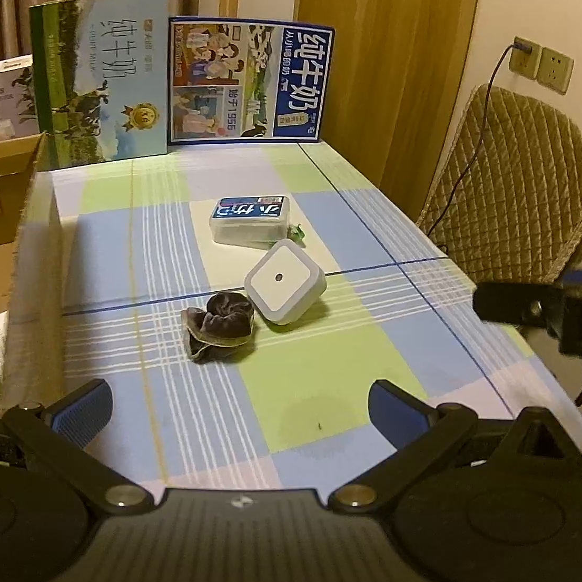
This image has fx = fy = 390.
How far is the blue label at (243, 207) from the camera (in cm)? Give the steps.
Real span ~ 7.7 cm
Endpoints: (215, 207), (282, 207)
Span in the image = 282 - 215 = 67 px
Depth = focal length * real span / span in the image = 390 * 7.7 / 67 = 44.8 cm
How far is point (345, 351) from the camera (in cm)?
34.1
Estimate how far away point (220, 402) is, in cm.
29.5
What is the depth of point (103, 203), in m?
0.496
